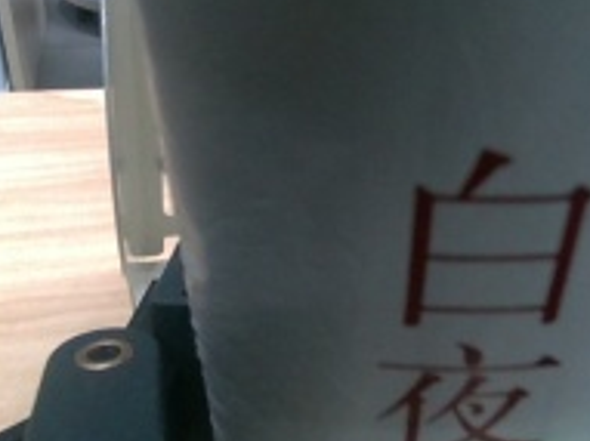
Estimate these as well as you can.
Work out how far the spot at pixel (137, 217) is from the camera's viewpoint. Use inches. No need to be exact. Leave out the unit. 11
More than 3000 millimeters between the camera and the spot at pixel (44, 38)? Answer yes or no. no
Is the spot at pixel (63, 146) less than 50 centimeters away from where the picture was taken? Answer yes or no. yes
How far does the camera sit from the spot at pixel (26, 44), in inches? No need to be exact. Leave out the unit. 59
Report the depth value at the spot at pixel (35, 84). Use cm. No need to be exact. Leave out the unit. 158
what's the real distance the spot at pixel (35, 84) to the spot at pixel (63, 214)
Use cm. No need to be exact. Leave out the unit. 140
